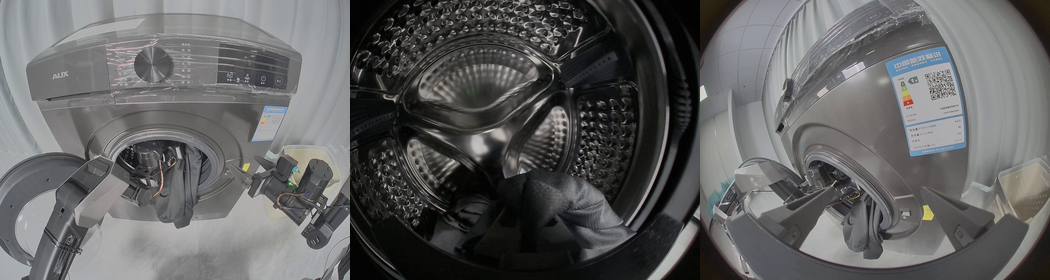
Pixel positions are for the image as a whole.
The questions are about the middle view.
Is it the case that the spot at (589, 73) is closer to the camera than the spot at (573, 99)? yes
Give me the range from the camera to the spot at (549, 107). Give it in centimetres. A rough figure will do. Approximately 22 cm.
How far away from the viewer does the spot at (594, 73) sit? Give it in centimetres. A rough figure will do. It's about 12 cm away.
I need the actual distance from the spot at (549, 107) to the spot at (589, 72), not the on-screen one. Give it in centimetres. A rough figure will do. 12 cm
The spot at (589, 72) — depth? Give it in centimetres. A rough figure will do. About 13 cm.
